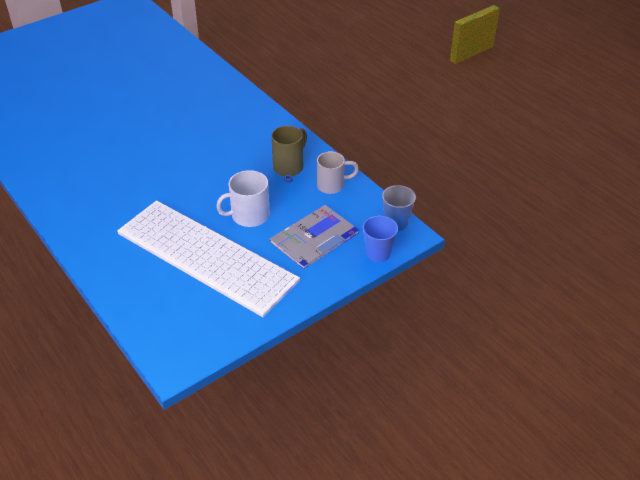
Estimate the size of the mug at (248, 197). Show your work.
Physical size ≈ 12.7 cm
Edges: (236, 221), (262, 174)
Apparent size = √((262 - 236)² + (221 - 174)²) = 54 px
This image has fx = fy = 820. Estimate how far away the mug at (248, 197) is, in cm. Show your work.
Distance = focal length × physical size / apparent size = 820 × 12.7 / 54 = 192.9 cm
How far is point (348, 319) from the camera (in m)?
2.81
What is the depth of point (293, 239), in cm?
188.1
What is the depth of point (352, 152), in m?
3.46
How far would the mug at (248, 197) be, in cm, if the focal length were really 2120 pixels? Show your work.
Distance = focal length × physical size / apparent size = 2120 × 12.7 / 54 = 498.6 cm
